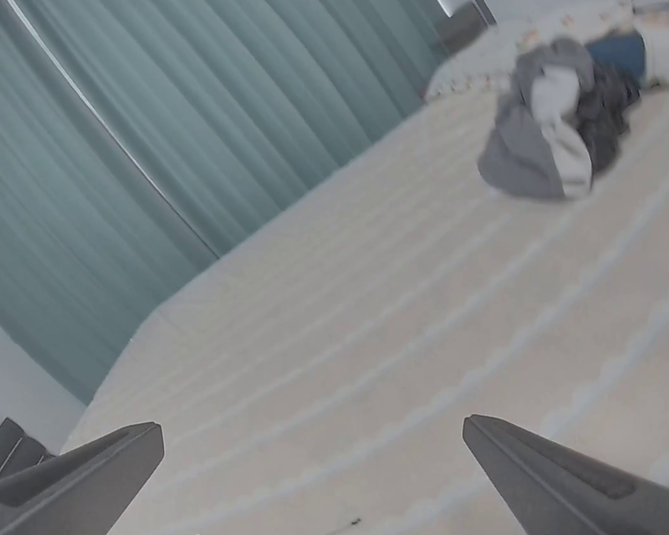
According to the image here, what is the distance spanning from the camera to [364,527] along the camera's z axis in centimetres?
21.1

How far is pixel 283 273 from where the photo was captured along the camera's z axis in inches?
28.80

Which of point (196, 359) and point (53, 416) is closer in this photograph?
point (196, 359)

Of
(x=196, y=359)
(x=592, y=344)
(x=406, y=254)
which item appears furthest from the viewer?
(x=196, y=359)

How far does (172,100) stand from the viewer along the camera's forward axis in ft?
4.435

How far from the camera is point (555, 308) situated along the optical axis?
0.854 ft

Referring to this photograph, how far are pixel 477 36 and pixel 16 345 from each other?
3.252 meters

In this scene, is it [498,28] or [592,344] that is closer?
[592,344]

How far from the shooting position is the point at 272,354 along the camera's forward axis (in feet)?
1.589

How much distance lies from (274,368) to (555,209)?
0.416 m

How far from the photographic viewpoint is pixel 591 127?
12.75 inches

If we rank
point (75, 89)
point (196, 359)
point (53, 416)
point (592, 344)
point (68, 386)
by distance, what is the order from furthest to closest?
point (68, 386), point (53, 416), point (75, 89), point (196, 359), point (592, 344)

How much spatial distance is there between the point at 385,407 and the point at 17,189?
215.2 cm

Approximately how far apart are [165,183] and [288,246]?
1.027 meters

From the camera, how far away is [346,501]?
23.8 centimetres

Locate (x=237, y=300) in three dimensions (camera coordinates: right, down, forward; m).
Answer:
(-0.232, 0.081, 0.774)

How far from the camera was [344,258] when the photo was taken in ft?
1.976

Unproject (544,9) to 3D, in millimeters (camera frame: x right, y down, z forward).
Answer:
(720, -844, 828)

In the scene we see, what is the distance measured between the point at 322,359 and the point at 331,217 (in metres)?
0.498

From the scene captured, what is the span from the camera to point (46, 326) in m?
1.666

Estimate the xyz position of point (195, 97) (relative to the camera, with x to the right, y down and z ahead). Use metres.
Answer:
(-0.641, -0.801, 1.367)

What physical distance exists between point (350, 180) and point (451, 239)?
643 millimetres
